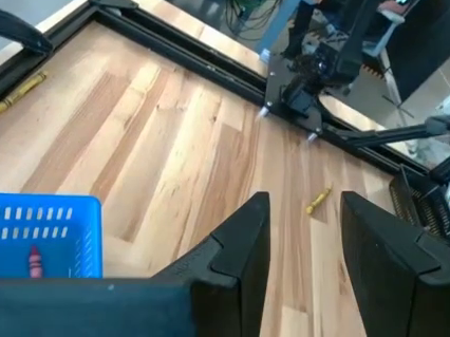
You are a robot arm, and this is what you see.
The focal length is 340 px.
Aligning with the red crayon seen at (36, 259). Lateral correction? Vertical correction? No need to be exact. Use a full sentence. In the wrist camera view, aligning the jaws with the red crayon seen at (36, 259) takes a move of 21 cm left and 13 cm down.
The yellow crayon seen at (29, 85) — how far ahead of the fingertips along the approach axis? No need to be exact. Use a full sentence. Measured along the approach axis, the fingertips are short of the yellow crayon seen at (29, 85) by 30 cm.
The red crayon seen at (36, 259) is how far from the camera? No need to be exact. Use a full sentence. The camera depth at the red crayon seen at (36, 259) is 29 cm.
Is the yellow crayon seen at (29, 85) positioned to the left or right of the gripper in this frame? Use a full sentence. The yellow crayon seen at (29, 85) lies to the gripper's left.
